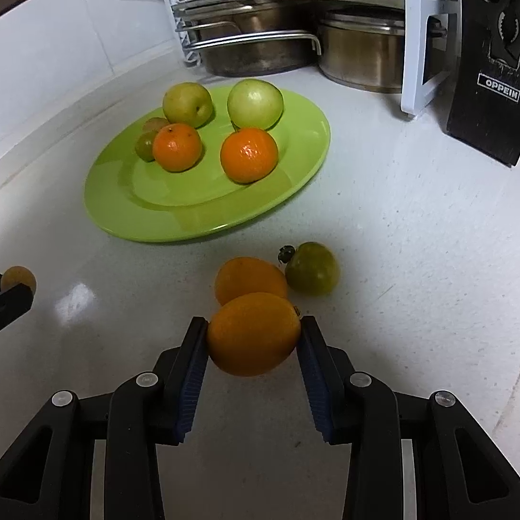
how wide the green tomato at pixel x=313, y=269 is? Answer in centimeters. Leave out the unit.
2.7

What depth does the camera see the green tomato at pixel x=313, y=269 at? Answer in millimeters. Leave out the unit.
141

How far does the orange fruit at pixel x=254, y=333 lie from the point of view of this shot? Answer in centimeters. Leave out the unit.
10.1

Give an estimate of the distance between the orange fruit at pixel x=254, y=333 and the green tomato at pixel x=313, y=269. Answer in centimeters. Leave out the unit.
5.3

